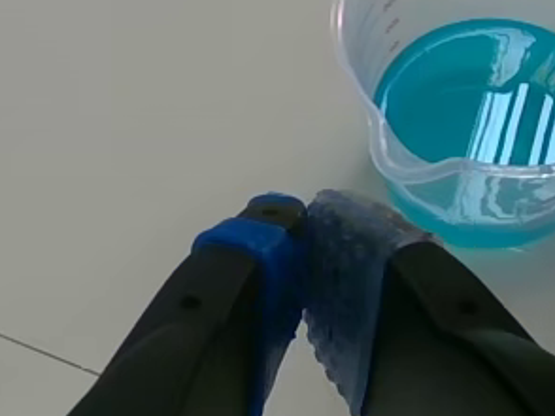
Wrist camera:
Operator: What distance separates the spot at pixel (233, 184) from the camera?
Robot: About 290 mm.
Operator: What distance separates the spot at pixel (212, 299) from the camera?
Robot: About 94 mm.
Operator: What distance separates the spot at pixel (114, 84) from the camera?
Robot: About 316 mm.
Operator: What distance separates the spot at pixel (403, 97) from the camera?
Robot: About 261 mm.
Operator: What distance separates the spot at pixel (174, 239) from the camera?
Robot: About 285 mm.
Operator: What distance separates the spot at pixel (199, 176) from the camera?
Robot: About 293 mm.
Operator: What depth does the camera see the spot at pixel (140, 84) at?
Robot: 314 mm from the camera.
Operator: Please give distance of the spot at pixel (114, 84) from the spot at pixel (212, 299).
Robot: Around 240 mm, point to point.
